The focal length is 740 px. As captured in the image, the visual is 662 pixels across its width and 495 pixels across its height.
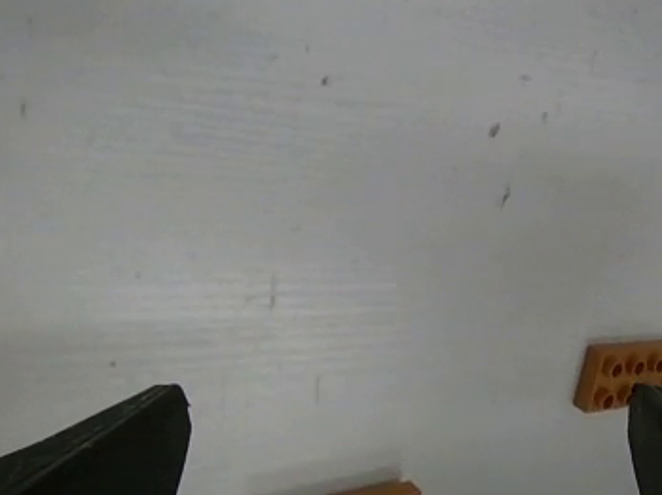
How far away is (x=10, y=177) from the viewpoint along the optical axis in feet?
0.68

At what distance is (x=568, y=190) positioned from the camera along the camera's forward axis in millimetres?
299

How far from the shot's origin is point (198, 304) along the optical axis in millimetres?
239

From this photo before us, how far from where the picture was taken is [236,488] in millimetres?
265

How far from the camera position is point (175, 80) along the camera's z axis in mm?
219

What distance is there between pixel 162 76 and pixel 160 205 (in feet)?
0.12

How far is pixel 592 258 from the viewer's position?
317 millimetres

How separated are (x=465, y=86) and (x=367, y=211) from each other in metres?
0.06

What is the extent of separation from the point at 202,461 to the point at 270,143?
11.0 centimetres

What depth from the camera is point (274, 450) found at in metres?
0.27

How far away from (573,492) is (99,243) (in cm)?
26.6

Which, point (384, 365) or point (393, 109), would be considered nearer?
point (393, 109)

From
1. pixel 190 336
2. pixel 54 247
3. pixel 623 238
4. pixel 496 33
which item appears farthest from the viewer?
pixel 623 238

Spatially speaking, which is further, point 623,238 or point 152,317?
point 623,238

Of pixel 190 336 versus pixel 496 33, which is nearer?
pixel 190 336

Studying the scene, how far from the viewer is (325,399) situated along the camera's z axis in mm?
271

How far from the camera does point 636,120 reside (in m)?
0.31

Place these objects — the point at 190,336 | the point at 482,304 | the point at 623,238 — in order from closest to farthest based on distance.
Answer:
the point at 190,336
the point at 482,304
the point at 623,238

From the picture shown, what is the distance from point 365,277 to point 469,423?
0.09 m

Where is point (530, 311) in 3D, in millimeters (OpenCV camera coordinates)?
(85, 27, 308)

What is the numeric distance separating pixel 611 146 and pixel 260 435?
0.18m

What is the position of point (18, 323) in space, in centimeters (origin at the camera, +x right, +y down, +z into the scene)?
(-8.6, 2.2, 21.7)

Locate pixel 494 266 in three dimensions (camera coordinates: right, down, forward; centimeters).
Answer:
(6.5, 0.8, 29.1)
